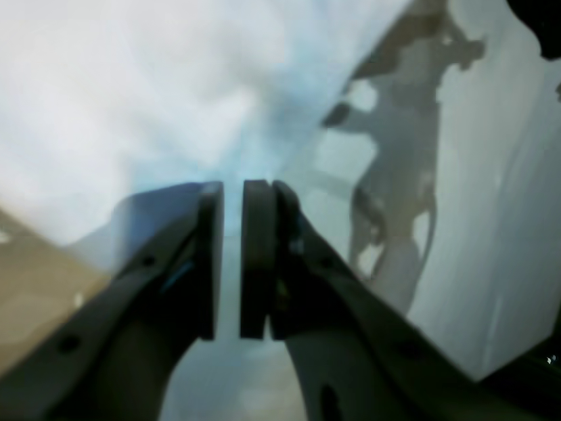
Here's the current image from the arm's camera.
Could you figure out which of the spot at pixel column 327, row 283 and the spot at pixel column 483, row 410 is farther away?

spot at pixel column 327, row 283

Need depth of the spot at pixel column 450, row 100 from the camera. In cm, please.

25.1

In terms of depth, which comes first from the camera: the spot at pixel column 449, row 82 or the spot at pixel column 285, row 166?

spot at pixel column 285, row 166

